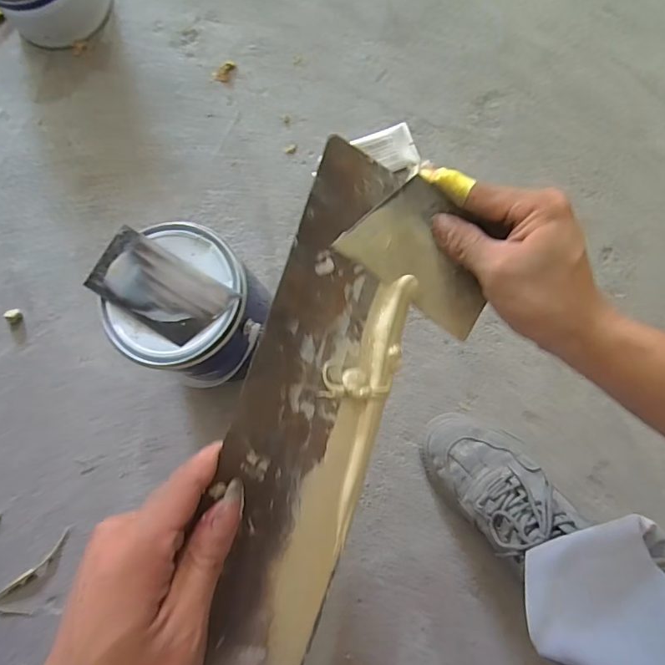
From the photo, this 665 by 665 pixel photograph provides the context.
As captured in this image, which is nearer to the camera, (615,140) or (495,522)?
(495,522)

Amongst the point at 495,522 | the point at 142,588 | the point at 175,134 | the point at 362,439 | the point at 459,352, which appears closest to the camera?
the point at 142,588

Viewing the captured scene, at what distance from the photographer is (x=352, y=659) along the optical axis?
20.99 inches

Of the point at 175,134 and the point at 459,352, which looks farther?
the point at 175,134

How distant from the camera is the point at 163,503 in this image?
0.22 m

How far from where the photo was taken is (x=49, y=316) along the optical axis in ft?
2.19

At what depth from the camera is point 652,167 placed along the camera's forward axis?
0.59 m

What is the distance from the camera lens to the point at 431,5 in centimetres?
67.7

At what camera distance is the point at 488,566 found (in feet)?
1.74

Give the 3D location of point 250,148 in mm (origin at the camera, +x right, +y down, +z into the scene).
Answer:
(-111, -255, 679)

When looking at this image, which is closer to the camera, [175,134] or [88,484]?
[88,484]

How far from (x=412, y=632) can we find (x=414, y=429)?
0.768 feet

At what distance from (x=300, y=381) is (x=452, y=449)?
309mm

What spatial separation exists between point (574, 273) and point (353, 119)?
0.49 metres

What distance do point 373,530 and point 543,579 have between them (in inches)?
9.22

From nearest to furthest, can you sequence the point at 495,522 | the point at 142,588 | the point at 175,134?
the point at 142,588, the point at 495,522, the point at 175,134

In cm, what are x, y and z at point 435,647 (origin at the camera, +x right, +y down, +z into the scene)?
(12.2, 36.6, 52.3)

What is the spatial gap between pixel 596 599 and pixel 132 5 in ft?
3.09

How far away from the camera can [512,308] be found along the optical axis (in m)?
0.27

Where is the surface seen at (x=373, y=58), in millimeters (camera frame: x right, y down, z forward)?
(62, -381, 675)

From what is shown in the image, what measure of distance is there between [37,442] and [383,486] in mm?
449

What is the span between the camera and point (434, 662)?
0.52 meters

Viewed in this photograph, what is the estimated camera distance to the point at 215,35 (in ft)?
2.38
